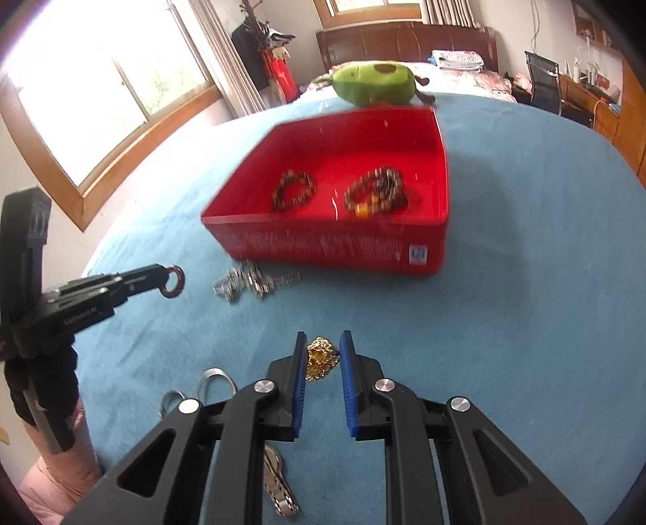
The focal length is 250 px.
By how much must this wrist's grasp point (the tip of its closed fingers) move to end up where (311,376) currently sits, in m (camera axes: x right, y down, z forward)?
(-0.007, 0.015, -0.010)

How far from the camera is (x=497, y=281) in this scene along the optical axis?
0.185 meters

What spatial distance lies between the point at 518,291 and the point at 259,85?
247.9cm

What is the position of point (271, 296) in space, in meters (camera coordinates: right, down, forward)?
(-0.052, 0.021, 0.247)

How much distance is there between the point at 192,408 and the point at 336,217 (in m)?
0.158

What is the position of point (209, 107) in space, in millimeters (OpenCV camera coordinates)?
(-884, -1318, 1468)

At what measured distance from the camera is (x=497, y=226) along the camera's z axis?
0.701 feet

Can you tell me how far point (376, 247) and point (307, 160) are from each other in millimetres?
250

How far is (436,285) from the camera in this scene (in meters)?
0.203

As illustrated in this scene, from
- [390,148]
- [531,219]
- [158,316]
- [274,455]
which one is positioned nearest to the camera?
[274,455]

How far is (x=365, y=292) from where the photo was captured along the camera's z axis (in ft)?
0.720

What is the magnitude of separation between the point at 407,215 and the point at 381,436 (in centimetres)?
23.6

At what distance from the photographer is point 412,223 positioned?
0.164m

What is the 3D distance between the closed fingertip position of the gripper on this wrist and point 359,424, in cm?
6.8

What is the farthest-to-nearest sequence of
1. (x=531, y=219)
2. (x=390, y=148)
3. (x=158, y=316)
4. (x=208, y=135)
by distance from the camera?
(x=208, y=135) > (x=390, y=148) > (x=158, y=316) > (x=531, y=219)

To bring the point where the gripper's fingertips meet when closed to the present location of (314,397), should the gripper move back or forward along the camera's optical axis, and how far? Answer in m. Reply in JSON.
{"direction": "forward", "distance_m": 0.051}

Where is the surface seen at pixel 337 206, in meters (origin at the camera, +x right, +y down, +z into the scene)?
(0.018, -0.084, 0.292)

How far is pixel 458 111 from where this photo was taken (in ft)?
1.197

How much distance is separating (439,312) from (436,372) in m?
0.050

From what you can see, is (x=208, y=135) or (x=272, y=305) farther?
(x=208, y=135)

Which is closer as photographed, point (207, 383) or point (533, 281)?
point (533, 281)

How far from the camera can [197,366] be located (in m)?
0.224

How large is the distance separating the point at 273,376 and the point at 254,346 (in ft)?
0.480

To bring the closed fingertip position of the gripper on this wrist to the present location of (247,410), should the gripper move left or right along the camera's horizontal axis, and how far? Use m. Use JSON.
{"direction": "left", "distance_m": 0.023}

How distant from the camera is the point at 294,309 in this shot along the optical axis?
0.231m

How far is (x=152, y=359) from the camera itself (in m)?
0.245

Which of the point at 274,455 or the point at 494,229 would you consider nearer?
the point at 274,455
